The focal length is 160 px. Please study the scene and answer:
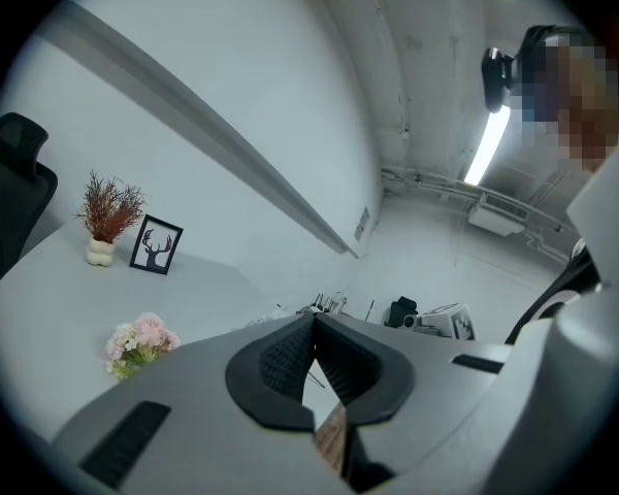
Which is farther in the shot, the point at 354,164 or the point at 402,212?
the point at 402,212

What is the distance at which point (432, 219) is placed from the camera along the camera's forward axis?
8.505 feet

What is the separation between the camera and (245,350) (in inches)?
2.51

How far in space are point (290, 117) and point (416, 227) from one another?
2.966 meters

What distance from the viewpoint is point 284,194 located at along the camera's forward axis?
4.037ft

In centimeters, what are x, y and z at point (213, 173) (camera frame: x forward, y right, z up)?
(76.9, -56.0, 42.3)

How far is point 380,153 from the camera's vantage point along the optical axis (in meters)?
2.196

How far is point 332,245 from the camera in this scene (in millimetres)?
2257

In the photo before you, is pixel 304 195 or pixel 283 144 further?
pixel 304 195

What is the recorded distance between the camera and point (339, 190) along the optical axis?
5.322 ft

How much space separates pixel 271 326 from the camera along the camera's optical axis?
0.089 meters

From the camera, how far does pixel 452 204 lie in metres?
2.397

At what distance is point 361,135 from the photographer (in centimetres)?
160.8

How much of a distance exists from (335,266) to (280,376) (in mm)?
2567

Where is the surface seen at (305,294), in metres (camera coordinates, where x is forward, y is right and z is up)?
(2.115, -0.052, -0.653)

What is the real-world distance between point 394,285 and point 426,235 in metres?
1.160

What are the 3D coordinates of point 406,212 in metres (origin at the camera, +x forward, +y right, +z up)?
(2.871, 2.028, 0.714)

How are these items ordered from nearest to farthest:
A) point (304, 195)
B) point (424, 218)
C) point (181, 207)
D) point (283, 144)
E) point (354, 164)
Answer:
point (181, 207)
point (283, 144)
point (304, 195)
point (354, 164)
point (424, 218)

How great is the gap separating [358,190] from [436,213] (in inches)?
78.48

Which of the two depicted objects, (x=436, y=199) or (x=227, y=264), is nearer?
(x=227, y=264)

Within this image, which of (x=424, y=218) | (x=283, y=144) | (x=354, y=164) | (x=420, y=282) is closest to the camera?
(x=283, y=144)

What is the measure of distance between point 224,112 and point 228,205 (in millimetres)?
538

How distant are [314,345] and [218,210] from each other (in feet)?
3.305
